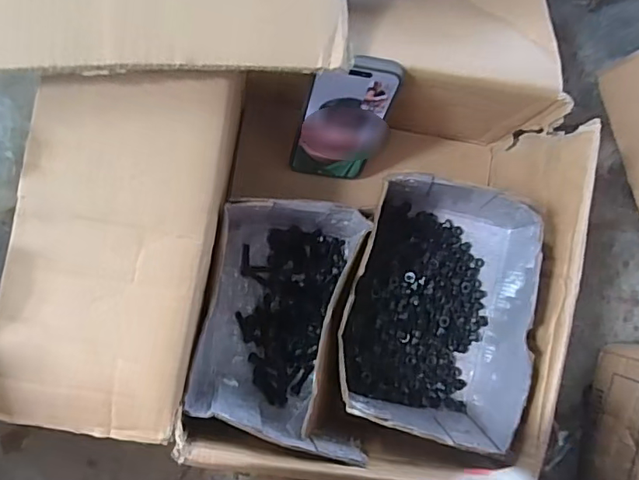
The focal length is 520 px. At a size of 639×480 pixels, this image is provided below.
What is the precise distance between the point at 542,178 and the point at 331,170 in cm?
19.9

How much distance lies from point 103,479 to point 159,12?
41.8cm

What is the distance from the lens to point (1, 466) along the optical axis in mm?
481

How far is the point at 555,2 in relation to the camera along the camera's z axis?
1.956 ft

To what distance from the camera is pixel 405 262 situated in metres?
0.508

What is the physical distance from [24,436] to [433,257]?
420mm

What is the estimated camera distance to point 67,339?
1.190ft

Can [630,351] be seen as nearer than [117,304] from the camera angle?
No

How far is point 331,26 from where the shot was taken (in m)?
0.387

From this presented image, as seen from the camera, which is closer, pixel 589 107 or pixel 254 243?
pixel 254 243

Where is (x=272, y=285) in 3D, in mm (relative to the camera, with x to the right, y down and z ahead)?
(-46, 44, 513)

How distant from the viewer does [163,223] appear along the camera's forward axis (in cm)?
37.7

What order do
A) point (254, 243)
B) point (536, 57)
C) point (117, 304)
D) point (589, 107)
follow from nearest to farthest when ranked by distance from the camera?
1. point (117, 304)
2. point (536, 57)
3. point (254, 243)
4. point (589, 107)

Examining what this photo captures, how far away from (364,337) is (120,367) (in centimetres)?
21.8

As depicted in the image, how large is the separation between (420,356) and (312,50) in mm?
298

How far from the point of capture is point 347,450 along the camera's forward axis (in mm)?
418

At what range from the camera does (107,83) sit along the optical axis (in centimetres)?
37.5

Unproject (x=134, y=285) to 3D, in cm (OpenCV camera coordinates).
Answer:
(-13.2, 3.2, 37.3)

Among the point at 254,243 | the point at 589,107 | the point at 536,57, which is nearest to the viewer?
the point at 536,57

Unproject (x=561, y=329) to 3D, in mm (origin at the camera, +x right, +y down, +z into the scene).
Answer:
(200, 74, 437)

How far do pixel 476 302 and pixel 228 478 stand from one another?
0.302 metres

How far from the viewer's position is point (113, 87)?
376 millimetres

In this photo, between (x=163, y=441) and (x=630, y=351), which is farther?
(x=630, y=351)
